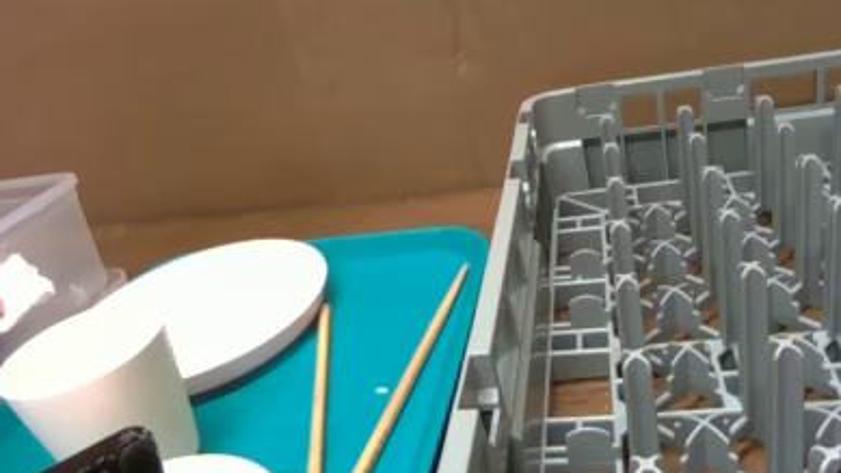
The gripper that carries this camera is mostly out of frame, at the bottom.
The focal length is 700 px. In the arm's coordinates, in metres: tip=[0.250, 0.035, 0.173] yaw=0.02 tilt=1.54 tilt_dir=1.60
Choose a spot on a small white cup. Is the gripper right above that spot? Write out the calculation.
Small white cup: pixel (91, 383)
Where the gripper would land: below the picture
Error right in the picture ≈ -0.203 m
Error up in the picture ≈ 0.175 m
Picture right, in the arm's axes = (cos(yaw), sin(yaw)) = (cos(0.02), sin(0.02)) = (1.000, 0.020)
Picture up, in the arm's axes = (-sin(yaw), cos(yaw)) = (-0.020, 1.000)
Move = error right × picture right + error up × picture up = -0.203 × (1.000, 0.020) + 0.175 × (-0.020, 1.000) = (-0.207, 0.171) m
New position = tip + move = (0.250, 0.035) + (-0.207, 0.171) = (0.043, 0.206) m
Length of the move = √((-0.207)² + 0.171²) = 0.268 m
Lined up (within 0.02 m)? 0.268 ≥ 0.02, so no
